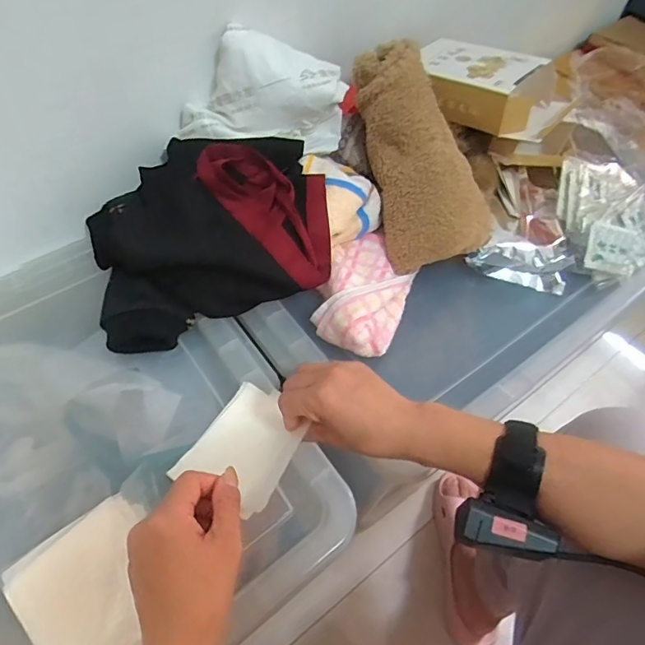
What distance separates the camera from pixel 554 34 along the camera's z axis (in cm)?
107.6

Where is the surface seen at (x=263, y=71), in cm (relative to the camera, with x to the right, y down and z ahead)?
(-6.5, -27.9, 52.2)

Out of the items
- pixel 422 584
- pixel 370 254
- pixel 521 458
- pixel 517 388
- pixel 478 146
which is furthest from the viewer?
pixel 422 584

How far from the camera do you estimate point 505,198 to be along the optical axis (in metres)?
0.62

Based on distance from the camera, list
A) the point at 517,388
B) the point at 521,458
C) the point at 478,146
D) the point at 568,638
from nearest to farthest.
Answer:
the point at 521,458
the point at 568,638
the point at 517,388
the point at 478,146

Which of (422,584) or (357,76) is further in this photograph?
(422,584)

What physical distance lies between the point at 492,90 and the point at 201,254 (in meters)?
0.40

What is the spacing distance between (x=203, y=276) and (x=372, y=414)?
0.26 metres

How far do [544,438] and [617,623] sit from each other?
170 millimetres

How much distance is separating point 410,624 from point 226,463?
45.8 cm

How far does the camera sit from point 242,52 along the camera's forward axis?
51.8 centimetres

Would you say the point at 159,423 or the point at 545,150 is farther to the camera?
the point at 545,150

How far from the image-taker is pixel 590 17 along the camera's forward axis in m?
1.03

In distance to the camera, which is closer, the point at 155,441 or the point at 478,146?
the point at 155,441

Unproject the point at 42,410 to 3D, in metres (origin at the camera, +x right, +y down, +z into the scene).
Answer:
(-0.310, 0.098, 0.521)

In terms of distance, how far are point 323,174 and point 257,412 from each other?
0.918 ft

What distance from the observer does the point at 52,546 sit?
0.40 meters

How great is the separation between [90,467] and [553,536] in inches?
16.62

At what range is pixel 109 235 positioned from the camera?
0.55 m

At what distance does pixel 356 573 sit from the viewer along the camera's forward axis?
735mm

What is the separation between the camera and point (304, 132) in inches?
22.94

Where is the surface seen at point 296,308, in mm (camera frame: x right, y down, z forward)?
(-31, -16, 562)

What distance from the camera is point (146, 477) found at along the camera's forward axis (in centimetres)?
43.0
